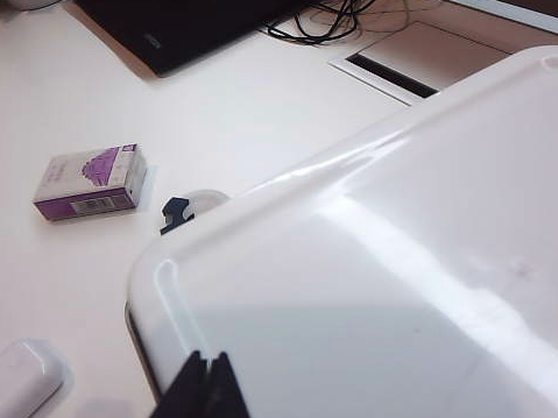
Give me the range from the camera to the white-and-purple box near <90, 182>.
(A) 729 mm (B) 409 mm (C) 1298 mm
B
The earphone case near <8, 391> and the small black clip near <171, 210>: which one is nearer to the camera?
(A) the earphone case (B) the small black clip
A
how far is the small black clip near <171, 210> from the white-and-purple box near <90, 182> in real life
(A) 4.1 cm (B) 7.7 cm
B
